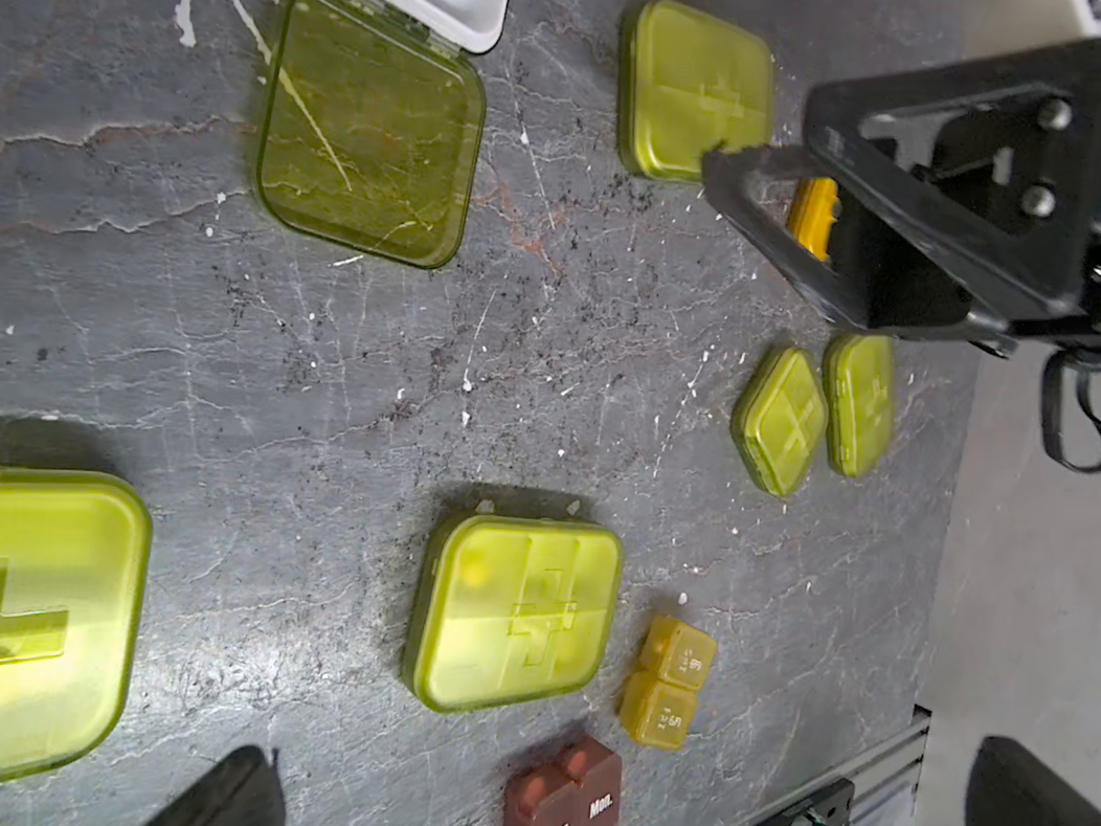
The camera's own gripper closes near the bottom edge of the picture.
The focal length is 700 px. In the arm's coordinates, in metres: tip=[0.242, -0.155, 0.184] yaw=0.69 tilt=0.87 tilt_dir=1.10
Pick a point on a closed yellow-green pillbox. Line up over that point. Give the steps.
Closed yellow-green pillbox: pixel (698, 85)
Going straight down, the gripper lands at: (199, 512)
Gap right in the picture ~ 0.204 m
Gap up in the picture ~ 0.144 m
Picture right, in the arm's axes = (cos(yaw), sin(yaw)) = (cos(0.69), sin(0.69)) = (0.771, 0.637)
Picture up, in the arm's axes = (-sin(yaw), cos(yaw)) = (-0.637, 0.771)
Move = gap right * picture right + gap up * picture up = 0.204 * (0.771, 0.637) + 0.144 * (-0.637, 0.771) = (0.066, 0.241) m
Goal = tip + move = (0.242, -0.155) + (0.066, 0.241) = (0.308, 0.086) m
Distance to move = sqrt(0.066**2 + 0.241**2) = 0.250 m
Already lined up (within 0.02 m)? 0.250 >= 0.02, so no
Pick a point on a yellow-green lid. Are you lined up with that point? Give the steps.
Yellow-green lid: pixel (372, 125)
Going straight down, the gripper lands at: (199, 512)
Gap right in the picture ~ 0.056 m
Gap up in the picture ~ 0.110 m
Picture right, in the arm's axes = (cos(yaw), sin(yaw)) = (cos(0.69), sin(0.69)) = (0.771, 0.637)
Picture up, in the arm's axes = (-sin(yaw), cos(yaw)) = (-0.637, 0.771)
Move = gap right * picture right + gap up * picture up = 0.056 * (0.771, 0.637) + 0.110 * (-0.637, 0.771) = (-0.027, 0.120) m
Goal = tip + move = (0.242, -0.155) + (-0.027, 0.120) = (0.215, -0.035) m
Distance to move = sqrt((-0.027)**2 + 0.120**2) = 0.123 m
Lined up (within 0.02 m)? 0.123 >= 0.02, so no
